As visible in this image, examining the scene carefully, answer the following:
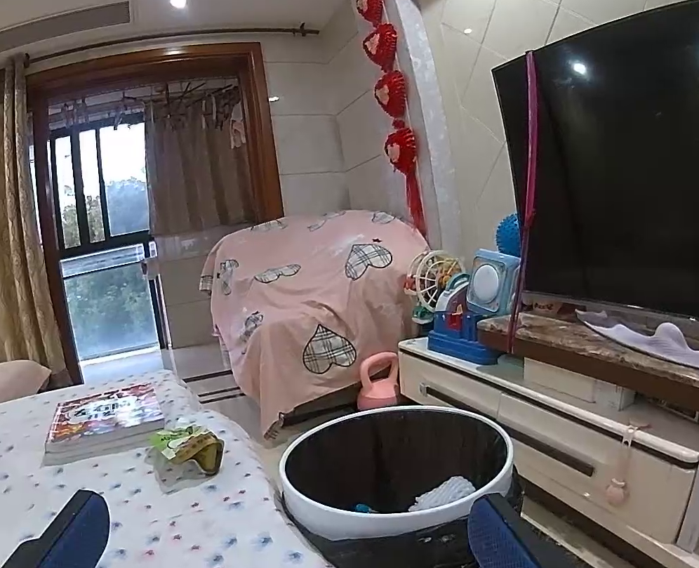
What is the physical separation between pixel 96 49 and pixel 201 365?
7.586 feet

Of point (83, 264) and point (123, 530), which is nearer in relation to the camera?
point (123, 530)

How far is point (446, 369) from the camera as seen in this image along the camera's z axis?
132.5cm

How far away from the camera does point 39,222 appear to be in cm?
203.6

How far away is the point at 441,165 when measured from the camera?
1.722 meters

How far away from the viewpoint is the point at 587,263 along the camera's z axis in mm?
1038

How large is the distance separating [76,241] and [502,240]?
3.568m

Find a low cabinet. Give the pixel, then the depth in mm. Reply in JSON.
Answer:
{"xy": [544, 442], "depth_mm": 922}

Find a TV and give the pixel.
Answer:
(684, 168)

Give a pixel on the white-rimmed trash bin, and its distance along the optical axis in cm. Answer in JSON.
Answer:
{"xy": [298, 498], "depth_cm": 28.4}

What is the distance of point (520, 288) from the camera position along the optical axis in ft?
3.419

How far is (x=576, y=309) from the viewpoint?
3.863 feet

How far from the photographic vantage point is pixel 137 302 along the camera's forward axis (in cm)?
355.7

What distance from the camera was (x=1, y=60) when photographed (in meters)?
1.695

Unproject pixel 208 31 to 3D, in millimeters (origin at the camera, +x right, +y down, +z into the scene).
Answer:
(-808, -1665, 2334)

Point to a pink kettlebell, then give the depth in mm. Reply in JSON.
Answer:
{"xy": [379, 382], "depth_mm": 1650}

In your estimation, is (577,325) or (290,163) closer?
(577,325)

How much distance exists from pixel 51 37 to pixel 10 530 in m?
2.579

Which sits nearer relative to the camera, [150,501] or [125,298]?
[150,501]

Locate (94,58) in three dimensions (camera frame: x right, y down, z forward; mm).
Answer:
(-1451, -1483, 2062)

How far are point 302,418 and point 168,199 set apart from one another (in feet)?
8.651
